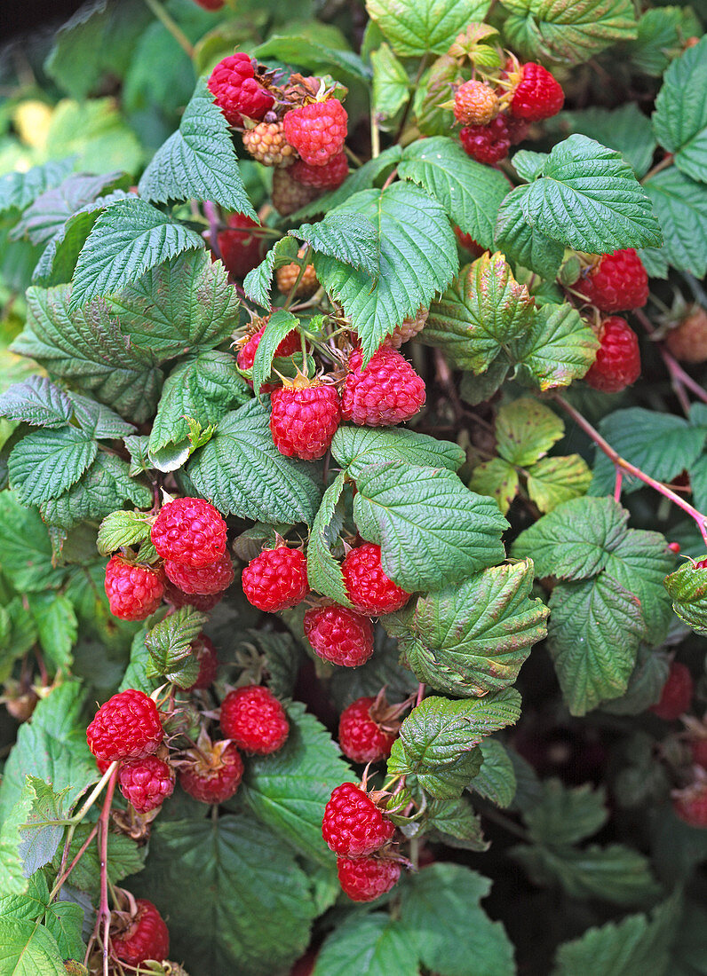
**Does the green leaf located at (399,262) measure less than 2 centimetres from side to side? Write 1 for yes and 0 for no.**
0

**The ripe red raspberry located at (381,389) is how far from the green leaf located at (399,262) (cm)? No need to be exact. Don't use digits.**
Four centimetres.

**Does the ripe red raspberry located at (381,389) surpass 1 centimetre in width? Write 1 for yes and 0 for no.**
1

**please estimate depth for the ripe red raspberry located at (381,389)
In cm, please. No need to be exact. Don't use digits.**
Twenty-nine centimetres.

